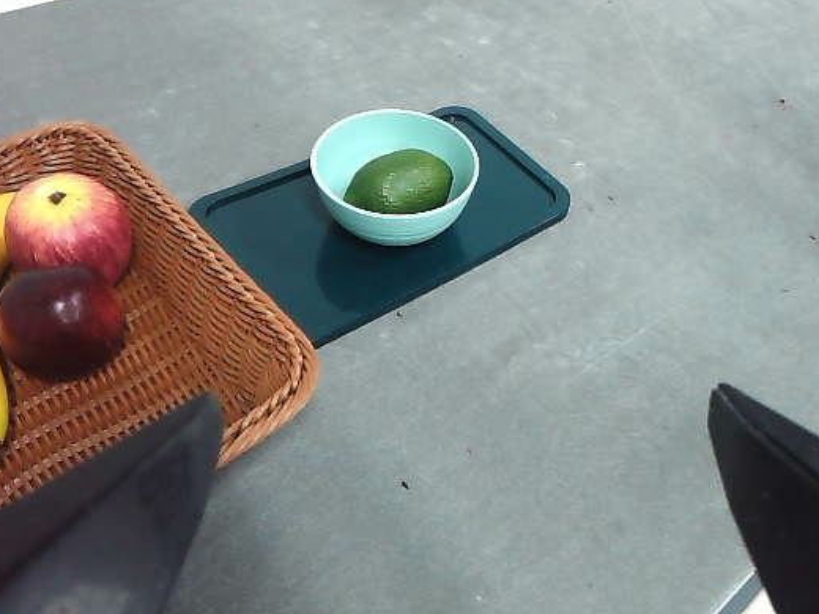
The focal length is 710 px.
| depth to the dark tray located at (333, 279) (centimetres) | 50 |
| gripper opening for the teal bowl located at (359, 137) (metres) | 0.12 |
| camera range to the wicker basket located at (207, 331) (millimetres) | 434 |
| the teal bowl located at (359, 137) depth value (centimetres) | 54 |
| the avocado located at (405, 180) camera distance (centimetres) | 51 |
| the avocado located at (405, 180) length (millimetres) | 72 |
